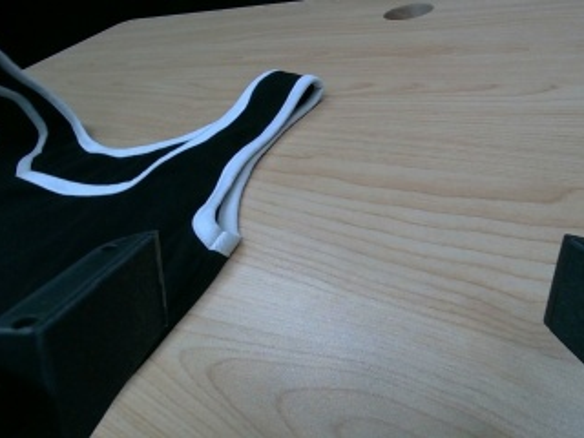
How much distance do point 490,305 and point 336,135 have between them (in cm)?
14.4

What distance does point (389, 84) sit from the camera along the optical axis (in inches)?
11.05

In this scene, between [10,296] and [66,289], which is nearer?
[66,289]

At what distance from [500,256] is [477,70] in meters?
0.173

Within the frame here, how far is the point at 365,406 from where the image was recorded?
121 millimetres

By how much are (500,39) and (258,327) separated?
28.7cm

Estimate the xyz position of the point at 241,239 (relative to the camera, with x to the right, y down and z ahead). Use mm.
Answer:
(-24, 10, 194)

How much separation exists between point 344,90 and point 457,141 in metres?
0.111

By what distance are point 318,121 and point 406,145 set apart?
0.069m

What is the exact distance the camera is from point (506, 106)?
0.728 ft

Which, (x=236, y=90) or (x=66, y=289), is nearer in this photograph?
(x=66, y=289)

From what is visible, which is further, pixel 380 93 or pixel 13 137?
pixel 13 137

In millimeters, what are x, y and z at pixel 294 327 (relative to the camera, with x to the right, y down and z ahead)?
(1, 41, 149)

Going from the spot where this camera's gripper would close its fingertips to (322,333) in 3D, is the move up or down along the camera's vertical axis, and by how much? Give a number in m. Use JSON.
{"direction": "down", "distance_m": 0.035}

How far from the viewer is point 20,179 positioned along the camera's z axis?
30.1 cm

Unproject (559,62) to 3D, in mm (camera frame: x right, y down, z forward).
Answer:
(174, -102, 246)

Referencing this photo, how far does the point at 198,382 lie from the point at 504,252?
4.89 inches

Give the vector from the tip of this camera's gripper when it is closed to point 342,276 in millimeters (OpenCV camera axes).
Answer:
(5, 17, 50)

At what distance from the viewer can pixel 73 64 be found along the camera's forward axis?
1.861 ft

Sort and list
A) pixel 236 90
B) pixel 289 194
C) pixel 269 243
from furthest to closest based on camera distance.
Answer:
1. pixel 236 90
2. pixel 289 194
3. pixel 269 243

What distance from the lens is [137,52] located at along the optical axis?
53.3cm

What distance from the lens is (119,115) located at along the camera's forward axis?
0.367m

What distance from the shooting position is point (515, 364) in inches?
4.61

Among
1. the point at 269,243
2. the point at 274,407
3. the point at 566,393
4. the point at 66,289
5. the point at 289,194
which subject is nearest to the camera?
the point at 66,289

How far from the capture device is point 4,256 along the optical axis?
8.96 inches

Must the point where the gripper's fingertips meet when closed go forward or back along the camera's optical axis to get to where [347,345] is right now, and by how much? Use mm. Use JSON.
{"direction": "forward", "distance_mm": 26}

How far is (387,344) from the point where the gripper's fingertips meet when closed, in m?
0.046
